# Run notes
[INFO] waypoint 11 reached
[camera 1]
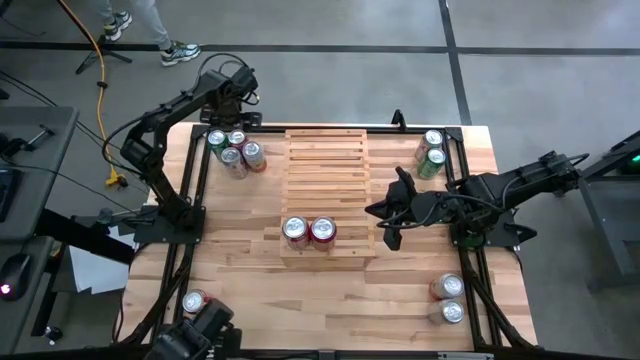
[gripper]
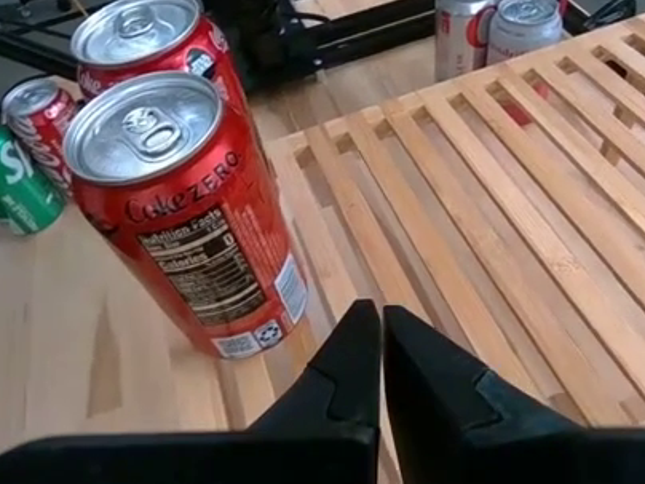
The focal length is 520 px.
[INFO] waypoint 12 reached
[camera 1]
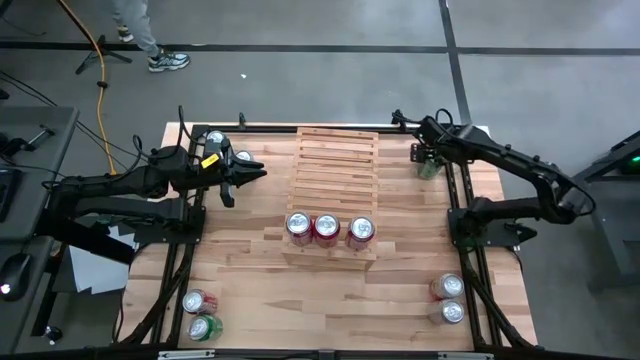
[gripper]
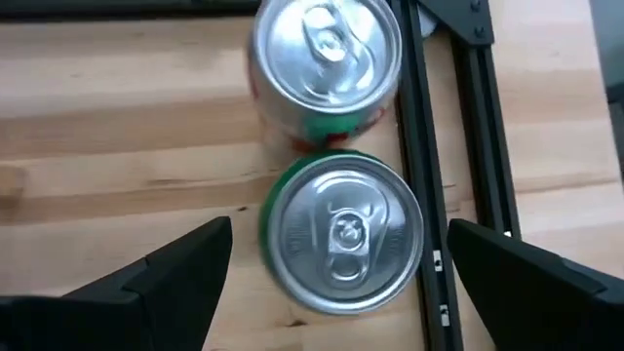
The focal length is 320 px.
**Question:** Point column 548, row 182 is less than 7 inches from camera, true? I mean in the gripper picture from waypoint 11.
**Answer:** no

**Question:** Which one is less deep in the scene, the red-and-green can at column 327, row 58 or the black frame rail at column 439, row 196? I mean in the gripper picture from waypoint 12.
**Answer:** red-and-green can

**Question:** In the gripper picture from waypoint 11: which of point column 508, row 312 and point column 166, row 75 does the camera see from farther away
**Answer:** point column 508, row 312

